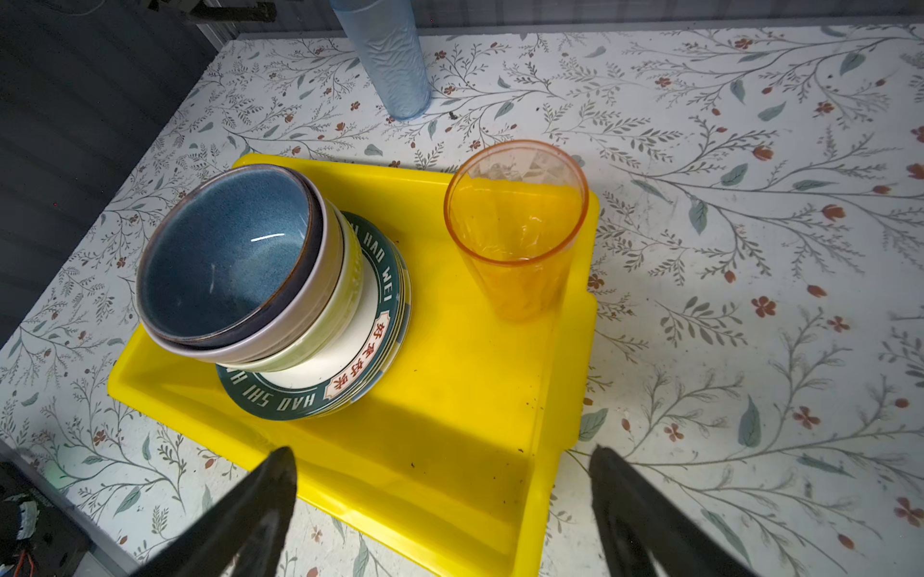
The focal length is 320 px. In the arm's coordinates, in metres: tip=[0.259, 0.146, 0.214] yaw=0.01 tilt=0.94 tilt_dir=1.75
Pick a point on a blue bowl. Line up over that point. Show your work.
Blue bowl: pixel (229, 257)
Spot straight below the gripper: (498, 455)
Offset right in the image ≈ -0.224 m
Offset up in the image ≈ 0.154 m
Image right, in the arm's axes = (cos(yaw), sin(yaw)) = (cos(0.01), sin(0.01)) = (1.000, 0.010)
Image up, in the arm's axes = (-sin(yaw), cos(yaw)) = (-0.010, 1.000)
Move = offset right × image right + offset up × image up = -0.224 × (1.000, 0.010) + 0.154 × (-0.010, 1.000) = (-0.226, 0.152) m
Target = tip + move = (0.259, 0.146) + (-0.226, 0.152) = (0.033, 0.298) m
Distance to move = √((-0.226)² + 0.152²) = 0.272 m
Lined up to begin with (within 0.02 m)? 0.272 ≥ 0.02, so no
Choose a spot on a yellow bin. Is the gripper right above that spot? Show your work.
Yellow bin: pixel (431, 465)
Spot straight below the gripper: (498, 455)
Offset right in the image ≈ -0.057 m
Offset up in the image ≈ -0.006 m
Image right, in the arm's axes = (cos(yaw), sin(yaw)) = (cos(0.01), sin(0.01)) = (1.000, 0.010)
Image up, in the arm's axes = (-sin(yaw), cos(yaw)) = (-0.010, 1.000)
Move = offset right × image right + offset up × image up = -0.057 × (1.000, 0.010) + (-0.006) × (-0.010, 1.000) = (-0.057, -0.007) m
Target = tip + move = (0.259, 0.146) + (-0.057, -0.007) = (0.202, 0.139) m
Distance to move = √((-0.057)² + (-0.007)²) = 0.057 m
Lined up (within 0.02 m)? 0.057 ≥ 0.02, so no
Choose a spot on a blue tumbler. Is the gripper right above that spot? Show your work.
Blue tumbler: pixel (377, 22)
Spot straight below the gripper: (498, 455)
Offset right in the image ≈ -0.082 m
Offset up in the image ≈ 0.376 m
Image right, in the arm's axes = (cos(yaw), sin(yaw)) = (cos(0.01), sin(0.01)) = (1.000, 0.010)
Image up, in the arm's axes = (-sin(yaw), cos(yaw)) = (-0.010, 1.000)
Move = offset right × image right + offset up × image up = -0.082 × (1.000, 0.010) + 0.376 × (-0.010, 1.000) = (-0.086, 0.375) m
Target = tip + move = (0.259, 0.146) + (-0.086, 0.375) = (0.173, 0.521) m
Distance to move = √((-0.086)² + 0.375²) = 0.385 m
Lined up (within 0.02 m)? 0.385 ≥ 0.02, so no
